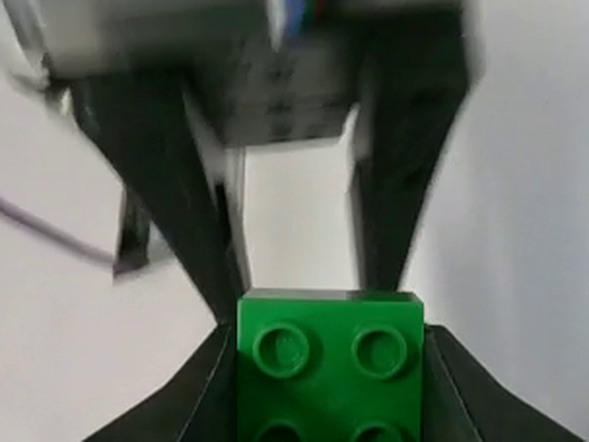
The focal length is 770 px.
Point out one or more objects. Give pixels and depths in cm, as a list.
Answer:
- green brick (331, 392): 12.8 cm

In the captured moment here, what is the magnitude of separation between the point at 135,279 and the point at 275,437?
1.637ft

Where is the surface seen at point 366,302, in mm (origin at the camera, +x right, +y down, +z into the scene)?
(12, 14, 128)

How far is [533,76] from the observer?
0.470 m

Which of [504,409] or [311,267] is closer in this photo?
[504,409]

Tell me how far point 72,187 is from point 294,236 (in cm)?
27.1

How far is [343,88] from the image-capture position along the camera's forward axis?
7.72 inches

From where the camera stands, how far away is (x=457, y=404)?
0.328 feet

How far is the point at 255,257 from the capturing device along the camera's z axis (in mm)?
552

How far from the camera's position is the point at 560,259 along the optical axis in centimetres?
41.2

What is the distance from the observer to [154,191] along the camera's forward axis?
0.596 feet

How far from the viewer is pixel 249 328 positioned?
0.130m

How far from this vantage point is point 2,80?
2.908ft

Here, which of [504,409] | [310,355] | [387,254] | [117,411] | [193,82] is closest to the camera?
[504,409]

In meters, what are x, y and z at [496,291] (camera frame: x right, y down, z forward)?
(0.115, 0.040, 0.427)

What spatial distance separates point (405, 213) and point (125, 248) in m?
0.469

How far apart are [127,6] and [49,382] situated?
569 mm
